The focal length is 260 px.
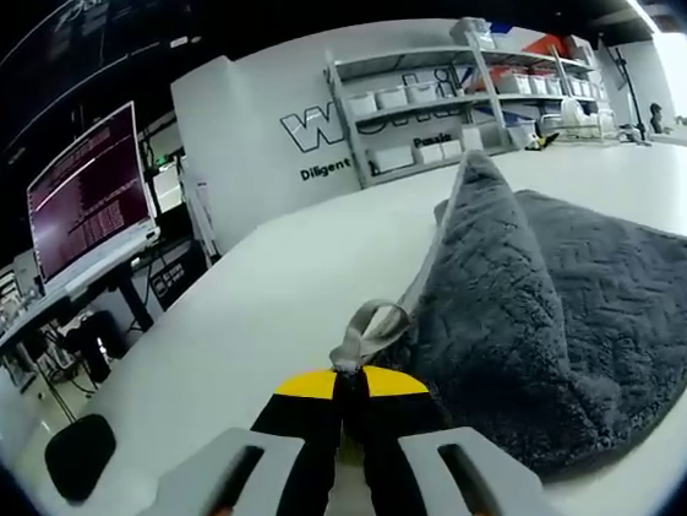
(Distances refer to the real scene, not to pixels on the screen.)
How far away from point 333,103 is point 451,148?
4.351 feet

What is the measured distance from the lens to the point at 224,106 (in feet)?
7.064

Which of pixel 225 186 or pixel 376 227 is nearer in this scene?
pixel 376 227

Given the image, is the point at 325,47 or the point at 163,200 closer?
the point at 325,47

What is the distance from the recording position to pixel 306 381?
0.290 ft

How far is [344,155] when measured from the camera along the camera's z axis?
2605mm

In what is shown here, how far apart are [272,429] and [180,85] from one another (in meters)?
3.254

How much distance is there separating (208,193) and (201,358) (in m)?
2.640

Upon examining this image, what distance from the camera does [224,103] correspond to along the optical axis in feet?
7.032

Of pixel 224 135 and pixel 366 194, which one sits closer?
pixel 366 194

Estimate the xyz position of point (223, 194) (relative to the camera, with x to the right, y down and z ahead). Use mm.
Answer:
(-1249, -656, 2434)

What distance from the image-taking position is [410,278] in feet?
0.795

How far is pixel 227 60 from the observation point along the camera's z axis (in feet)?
6.542

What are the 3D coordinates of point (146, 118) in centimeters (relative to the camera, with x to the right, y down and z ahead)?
(-275.7, -191.7, 241.6)

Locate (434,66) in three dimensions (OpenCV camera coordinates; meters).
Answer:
(1.067, -2.268, 2.325)

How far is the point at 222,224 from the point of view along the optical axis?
8.209 feet

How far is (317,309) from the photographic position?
243 mm

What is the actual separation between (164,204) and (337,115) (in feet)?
8.623

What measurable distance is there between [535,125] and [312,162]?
9.257ft

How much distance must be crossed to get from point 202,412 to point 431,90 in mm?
2768

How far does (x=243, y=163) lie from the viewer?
94.83 inches

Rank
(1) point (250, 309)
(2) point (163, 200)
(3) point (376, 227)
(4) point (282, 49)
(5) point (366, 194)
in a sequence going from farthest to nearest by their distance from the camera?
(2) point (163, 200) > (4) point (282, 49) > (5) point (366, 194) > (3) point (376, 227) > (1) point (250, 309)

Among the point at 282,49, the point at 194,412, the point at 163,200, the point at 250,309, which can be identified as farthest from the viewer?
the point at 163,200
